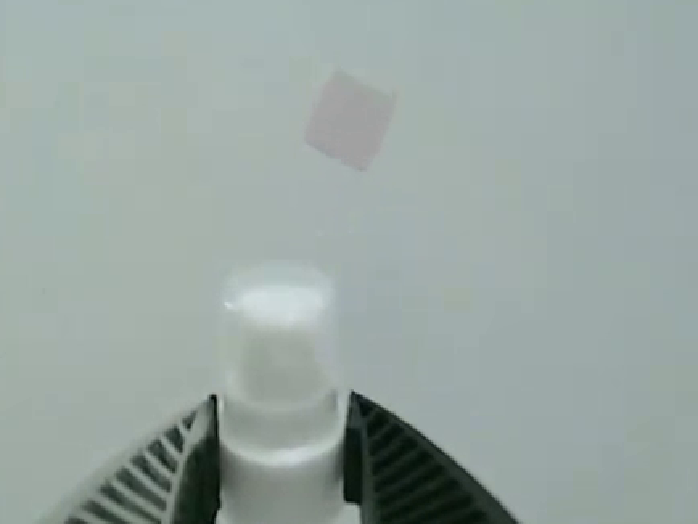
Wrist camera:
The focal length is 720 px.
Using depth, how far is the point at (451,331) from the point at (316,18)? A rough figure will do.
Roughly 25 centimeters.
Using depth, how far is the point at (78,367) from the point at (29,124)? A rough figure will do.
Roughly 17 centimeters.
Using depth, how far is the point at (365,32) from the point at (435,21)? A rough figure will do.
Roughly 5 centimeters.
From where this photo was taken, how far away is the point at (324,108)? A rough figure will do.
Roughly 49 centimeters.
